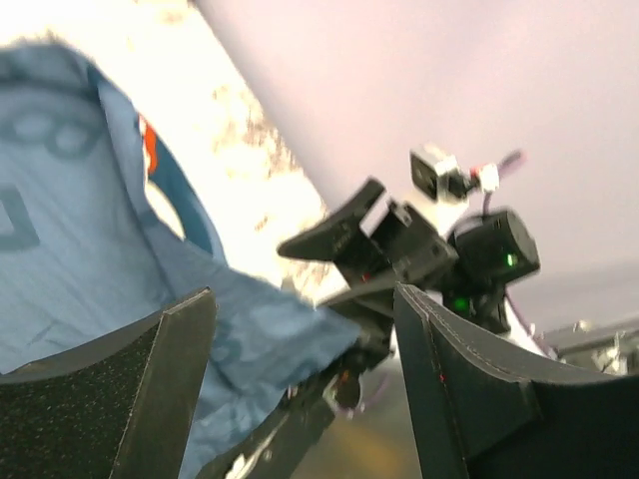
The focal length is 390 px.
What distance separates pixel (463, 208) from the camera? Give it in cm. Its depth is about 36.5 cm.
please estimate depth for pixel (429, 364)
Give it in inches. It's about 4.0 in away.
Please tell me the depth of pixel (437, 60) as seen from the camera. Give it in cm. Roughly 67.2 cm from the viewpoint.
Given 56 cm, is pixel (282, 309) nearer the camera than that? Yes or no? yes
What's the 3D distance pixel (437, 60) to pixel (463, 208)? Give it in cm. Roughly 42.3 cm in a straight line.
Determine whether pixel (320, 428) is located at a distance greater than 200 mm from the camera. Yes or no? yes
